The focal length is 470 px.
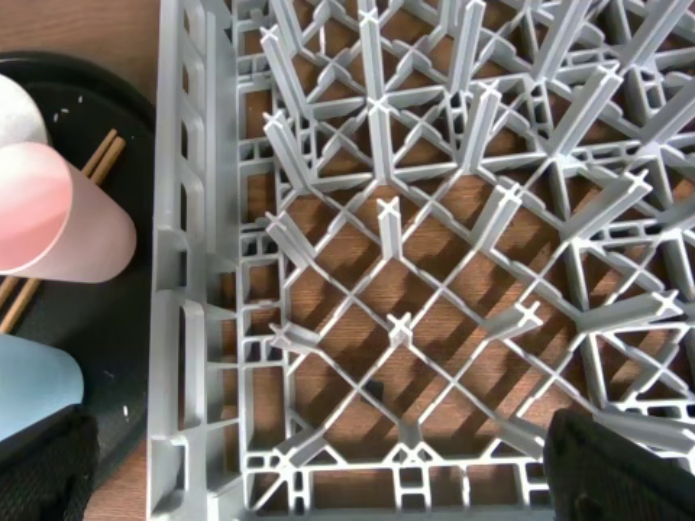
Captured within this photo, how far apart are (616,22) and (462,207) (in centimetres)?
15.8

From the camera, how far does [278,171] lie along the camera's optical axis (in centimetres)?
31.4

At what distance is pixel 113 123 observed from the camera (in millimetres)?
352

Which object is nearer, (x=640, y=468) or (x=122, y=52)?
(x=640, y=468)

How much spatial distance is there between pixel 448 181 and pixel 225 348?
174 millimetres

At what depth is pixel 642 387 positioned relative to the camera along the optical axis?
256mm

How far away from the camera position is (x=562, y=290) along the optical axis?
0.29m

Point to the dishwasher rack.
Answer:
[167,217]

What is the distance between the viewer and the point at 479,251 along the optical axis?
0.974ft

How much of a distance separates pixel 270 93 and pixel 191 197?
0.12 m

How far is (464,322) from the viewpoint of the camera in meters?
0.29

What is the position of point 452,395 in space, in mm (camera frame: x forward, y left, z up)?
(281, -61, -80)

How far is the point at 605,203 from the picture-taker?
0.754 ft

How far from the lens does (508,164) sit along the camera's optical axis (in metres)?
0.30

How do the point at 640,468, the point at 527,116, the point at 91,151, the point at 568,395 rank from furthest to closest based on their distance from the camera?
the point at 91,151 > the point at 527,116 > the point at 568,395 > the point at 640,468

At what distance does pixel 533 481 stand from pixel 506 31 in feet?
0.92

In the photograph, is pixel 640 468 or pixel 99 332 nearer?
pixel 640 468

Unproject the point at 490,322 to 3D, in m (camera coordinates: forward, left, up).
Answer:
(0.264, -0.078, -0.034)
